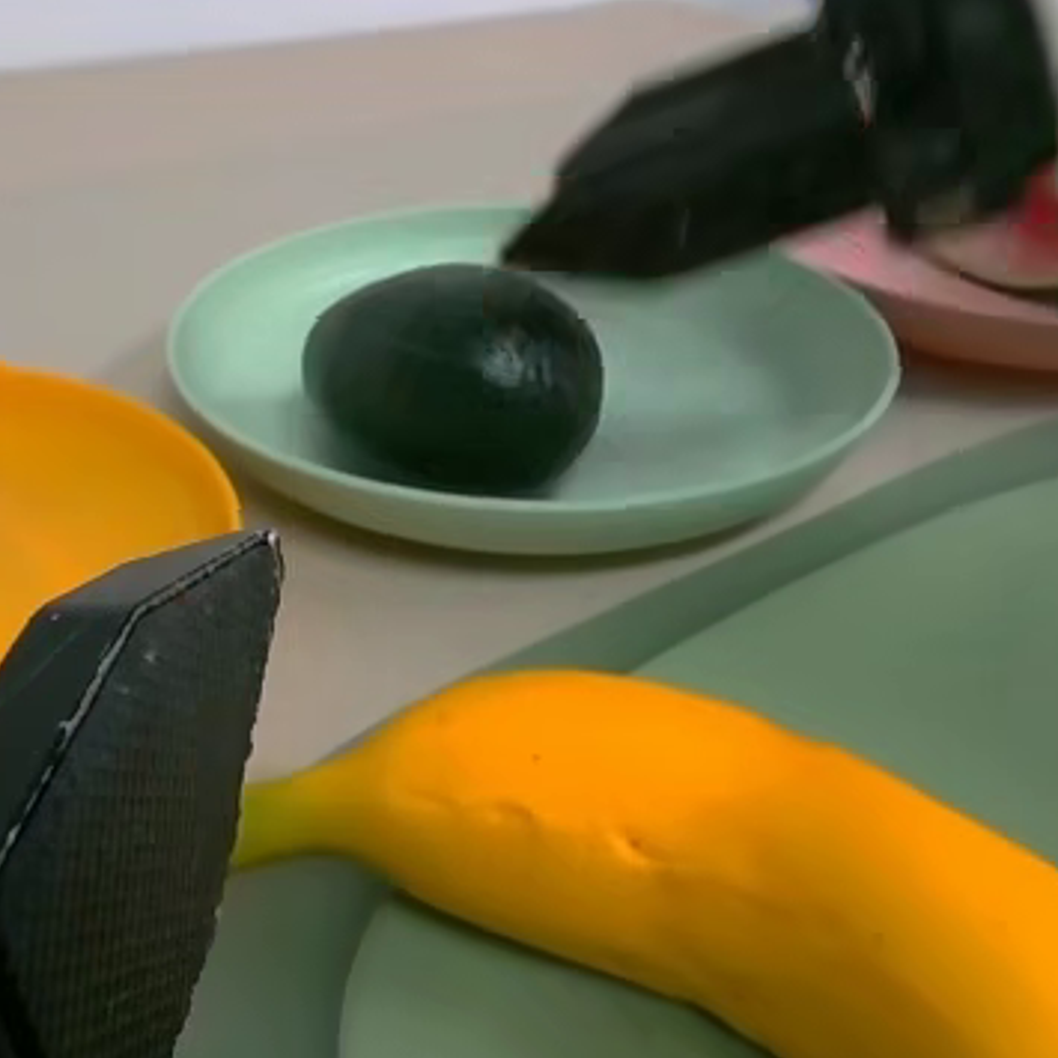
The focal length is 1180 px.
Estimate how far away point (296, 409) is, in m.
0.30
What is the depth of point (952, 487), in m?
0.29
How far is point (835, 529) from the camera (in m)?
0.27
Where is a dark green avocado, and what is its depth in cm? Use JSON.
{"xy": [454, 374], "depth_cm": 25.1}
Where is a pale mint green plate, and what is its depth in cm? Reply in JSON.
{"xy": [761, 391], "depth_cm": 31.7}
